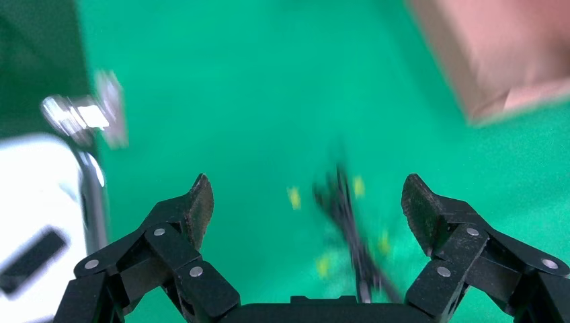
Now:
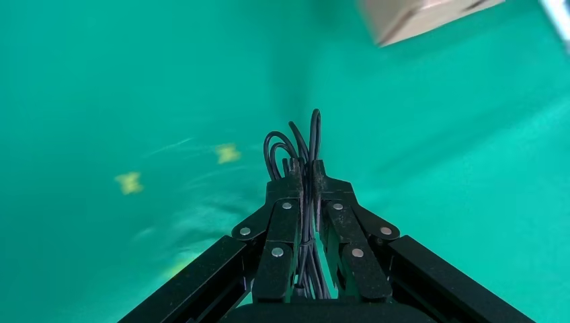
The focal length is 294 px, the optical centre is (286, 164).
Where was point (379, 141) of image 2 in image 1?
[468, 192]
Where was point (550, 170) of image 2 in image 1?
out of view
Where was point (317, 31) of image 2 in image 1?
[422, 106]
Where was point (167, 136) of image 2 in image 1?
[317, 170]
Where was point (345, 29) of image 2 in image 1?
[443, 105]
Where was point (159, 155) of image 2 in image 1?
[312, 182]
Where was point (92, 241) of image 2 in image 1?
[266, 236]
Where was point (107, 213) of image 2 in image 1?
[276, 218]
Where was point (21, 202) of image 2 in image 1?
[226, 203]
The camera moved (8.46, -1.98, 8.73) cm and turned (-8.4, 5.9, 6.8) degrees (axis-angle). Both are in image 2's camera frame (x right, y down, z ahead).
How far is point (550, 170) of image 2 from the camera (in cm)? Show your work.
Match in image 1: out of view, so can't triangulate
Depth ≈ 26.6 cm
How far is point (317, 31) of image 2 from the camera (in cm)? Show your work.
Match in image 1: (422, 106)
Lens distortion: small
With the camera's turn undone = (422, 106) rotated by (8.4, -5.9, -6.8) degrees = (382, 49)
Shift in x = 382 - 317 = 65 px
Pixels from centre = 382 - 286 = 96 px
Depth = (focal length × move right - pixels from centre × move ahead) / shift = (294 × 8.46 - 96 × 8.73) / 65 = (2487.24 - 838.08) / 65 = 1649.16 / 65 = 25.4 cm
